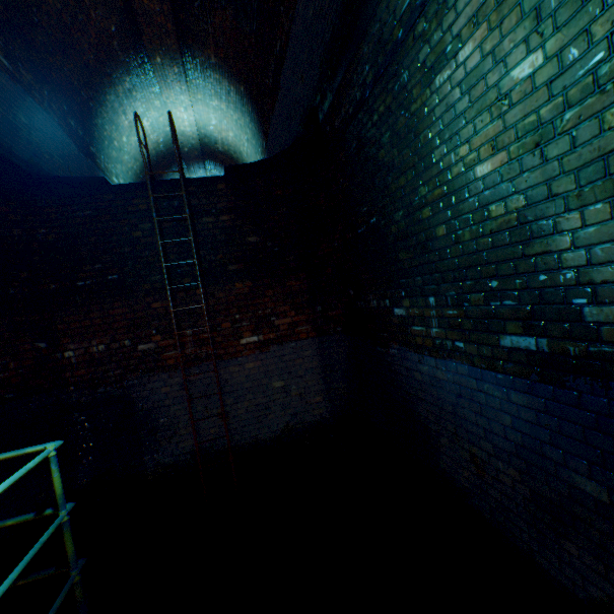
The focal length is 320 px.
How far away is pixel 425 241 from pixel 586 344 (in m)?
1.42

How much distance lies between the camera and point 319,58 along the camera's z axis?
172 inches

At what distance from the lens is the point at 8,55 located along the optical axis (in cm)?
522

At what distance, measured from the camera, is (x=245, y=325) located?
4909 millimetres

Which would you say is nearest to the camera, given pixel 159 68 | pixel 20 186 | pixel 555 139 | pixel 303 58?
pixel 555 139

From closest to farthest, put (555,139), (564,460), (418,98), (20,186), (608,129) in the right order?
(608,129), (555,139), (564,460), (418,98), (20,186)

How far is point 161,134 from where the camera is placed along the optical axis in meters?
11.8

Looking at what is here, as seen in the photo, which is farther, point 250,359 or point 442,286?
point 250,359

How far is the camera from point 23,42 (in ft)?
18.4

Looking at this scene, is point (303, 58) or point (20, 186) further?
point (303, 58)

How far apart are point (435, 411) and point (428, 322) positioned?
875 millimetres

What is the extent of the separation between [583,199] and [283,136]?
21.8 ft

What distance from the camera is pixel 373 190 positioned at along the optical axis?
3.53m

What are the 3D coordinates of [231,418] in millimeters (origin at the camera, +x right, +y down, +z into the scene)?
(-1135, 1677, 4869)

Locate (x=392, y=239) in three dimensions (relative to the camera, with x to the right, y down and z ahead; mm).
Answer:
(868, -695, 3332)

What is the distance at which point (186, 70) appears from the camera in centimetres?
910

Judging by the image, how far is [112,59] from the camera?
7.87m

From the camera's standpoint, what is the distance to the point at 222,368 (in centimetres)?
484

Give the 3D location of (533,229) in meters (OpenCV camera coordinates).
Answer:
(1.26, -0.43, 1.83)

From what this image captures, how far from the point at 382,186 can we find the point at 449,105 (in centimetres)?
111

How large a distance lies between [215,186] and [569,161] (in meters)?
4.31

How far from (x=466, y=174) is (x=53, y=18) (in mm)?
8435

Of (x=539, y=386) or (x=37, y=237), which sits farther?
(x=37, y=237)
